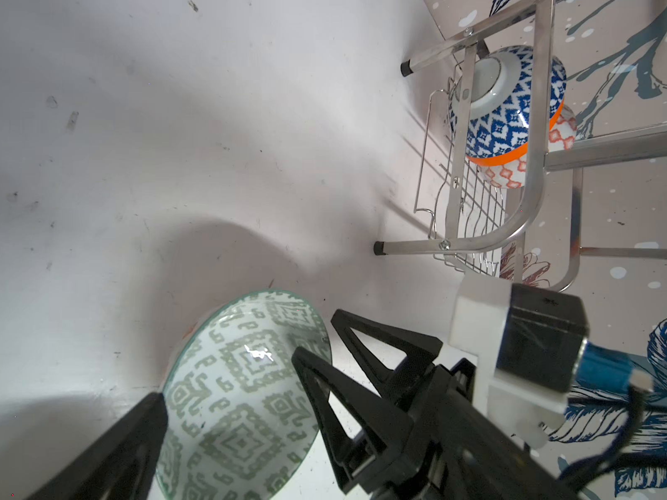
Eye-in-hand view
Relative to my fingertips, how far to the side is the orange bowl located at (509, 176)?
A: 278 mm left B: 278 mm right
B
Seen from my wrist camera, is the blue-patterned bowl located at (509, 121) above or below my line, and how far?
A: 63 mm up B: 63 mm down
A
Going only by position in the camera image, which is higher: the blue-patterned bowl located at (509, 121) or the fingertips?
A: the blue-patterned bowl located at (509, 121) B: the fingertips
A
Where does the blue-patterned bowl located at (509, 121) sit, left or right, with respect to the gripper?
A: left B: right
B
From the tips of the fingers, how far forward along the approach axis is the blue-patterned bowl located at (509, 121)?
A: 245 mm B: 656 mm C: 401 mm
A
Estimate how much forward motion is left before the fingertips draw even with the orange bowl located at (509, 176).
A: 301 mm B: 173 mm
A
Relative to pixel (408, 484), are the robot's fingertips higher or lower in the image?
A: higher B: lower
A
